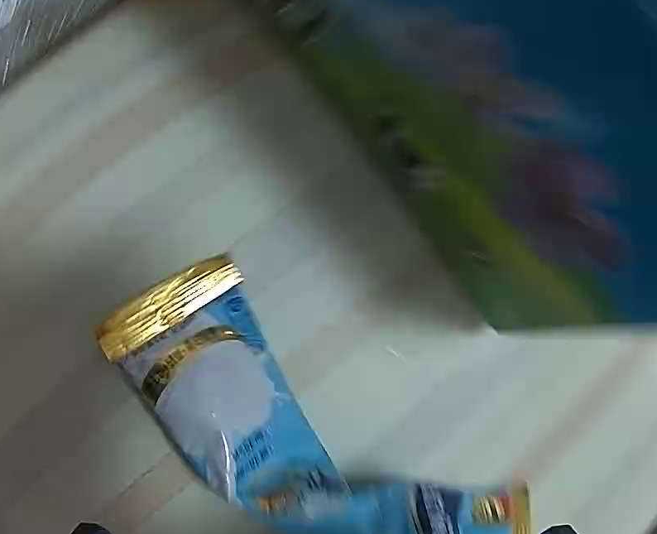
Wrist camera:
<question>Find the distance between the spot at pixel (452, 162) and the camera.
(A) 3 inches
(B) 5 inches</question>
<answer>(B)</answer>
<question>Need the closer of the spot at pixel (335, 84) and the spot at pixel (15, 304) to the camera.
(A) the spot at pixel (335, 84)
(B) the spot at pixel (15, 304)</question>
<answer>(B)</answer>
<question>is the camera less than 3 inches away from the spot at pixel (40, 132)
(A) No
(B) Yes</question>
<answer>(A)</answer>
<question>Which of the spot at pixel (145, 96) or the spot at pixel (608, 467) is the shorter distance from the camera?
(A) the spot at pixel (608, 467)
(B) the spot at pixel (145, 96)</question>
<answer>(B)</answer>
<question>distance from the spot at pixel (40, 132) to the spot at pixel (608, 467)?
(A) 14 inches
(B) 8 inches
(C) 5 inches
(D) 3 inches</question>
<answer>(B)</answer>
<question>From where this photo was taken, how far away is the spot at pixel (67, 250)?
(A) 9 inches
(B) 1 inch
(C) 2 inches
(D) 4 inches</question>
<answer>(D)</answer>
